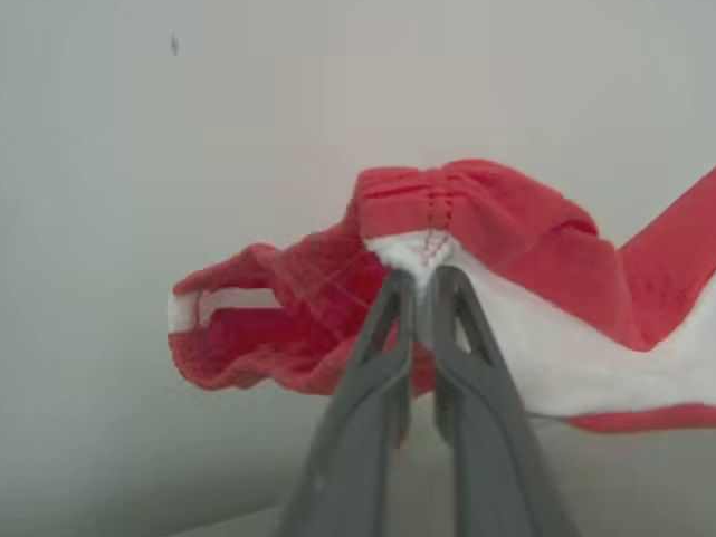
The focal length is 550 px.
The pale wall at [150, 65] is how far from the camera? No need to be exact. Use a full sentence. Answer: The scene depth at the pale wall at [150, 65] is 11 inches.
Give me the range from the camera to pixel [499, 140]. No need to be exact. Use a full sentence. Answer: The z-distance from the camera to pixel [499, 140] is 15 inches.
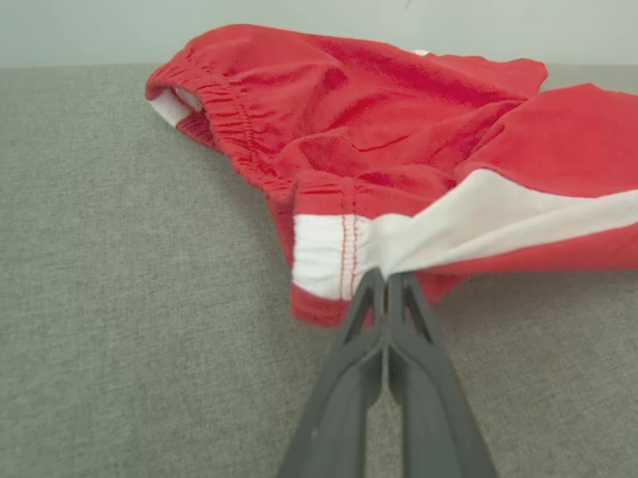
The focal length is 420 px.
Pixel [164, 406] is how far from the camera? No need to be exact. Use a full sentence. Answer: The scene depth at pixel [164, 406] is 5 inches.
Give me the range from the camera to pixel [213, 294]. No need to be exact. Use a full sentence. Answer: The z-distance from the camera to pixel [213, 294] is 6 inches.
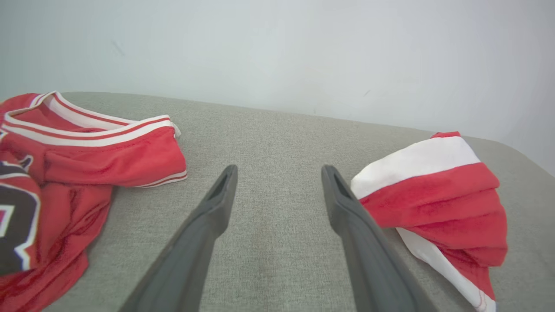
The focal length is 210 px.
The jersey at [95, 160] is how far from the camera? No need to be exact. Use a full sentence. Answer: The scene depth at the jersey at [95, 160] is 7 inches.
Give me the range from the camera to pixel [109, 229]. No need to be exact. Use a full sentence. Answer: The z-distance from the camera to pixel [109, 229] is 6 inches.
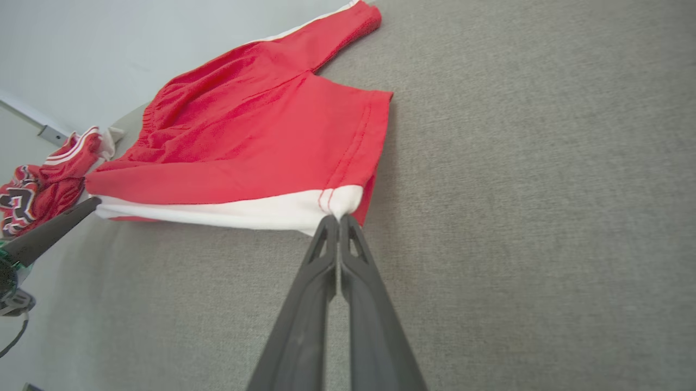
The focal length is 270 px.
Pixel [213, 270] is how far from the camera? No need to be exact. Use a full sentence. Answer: The scene depth at pixel [213, 270] is 8 inches.
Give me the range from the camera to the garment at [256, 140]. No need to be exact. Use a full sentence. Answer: The z-distance from the camera to the garment at [256, 140] is 9 inches.
